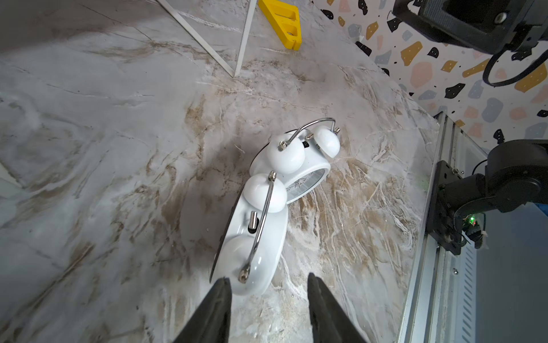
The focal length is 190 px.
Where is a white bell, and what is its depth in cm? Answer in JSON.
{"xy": [286, 161], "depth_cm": 16.9}
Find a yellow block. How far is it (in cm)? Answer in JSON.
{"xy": [280, 13], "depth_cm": 43.2}
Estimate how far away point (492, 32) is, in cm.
17.3
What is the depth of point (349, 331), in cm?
6.1
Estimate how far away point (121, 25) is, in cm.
27.1
